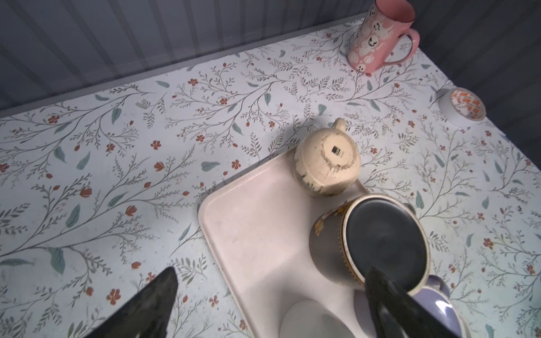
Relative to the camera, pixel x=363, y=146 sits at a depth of 390 millimetres.
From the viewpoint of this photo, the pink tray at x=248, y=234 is 297 millimetres away.
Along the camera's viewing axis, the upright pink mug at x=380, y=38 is 385 millimetres out.
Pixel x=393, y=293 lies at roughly 75 millimetres from the camera.
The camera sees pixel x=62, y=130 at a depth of 319 millimetres.
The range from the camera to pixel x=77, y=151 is 311 millimetres.
